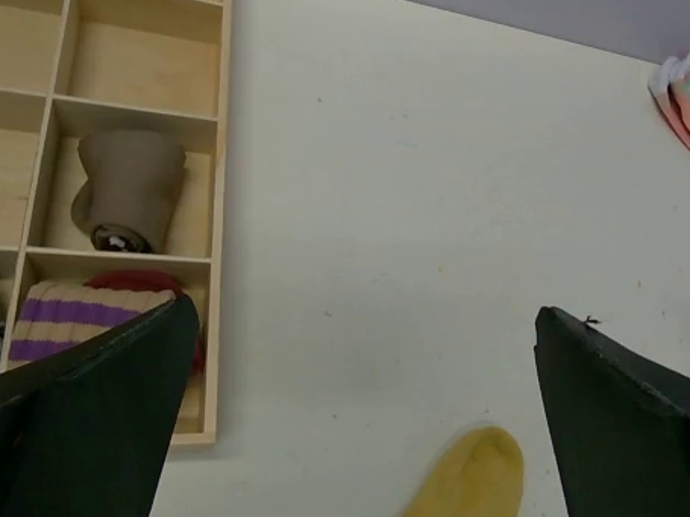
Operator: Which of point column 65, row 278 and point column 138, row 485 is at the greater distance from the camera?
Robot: point column 65, row 278
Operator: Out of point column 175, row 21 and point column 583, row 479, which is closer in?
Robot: point column 583, row 479
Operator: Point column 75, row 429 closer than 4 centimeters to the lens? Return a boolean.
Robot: false
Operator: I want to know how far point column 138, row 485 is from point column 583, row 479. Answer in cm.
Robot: 8.7
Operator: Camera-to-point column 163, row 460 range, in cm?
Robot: 13.5
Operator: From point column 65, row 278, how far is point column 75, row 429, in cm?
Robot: 31.6
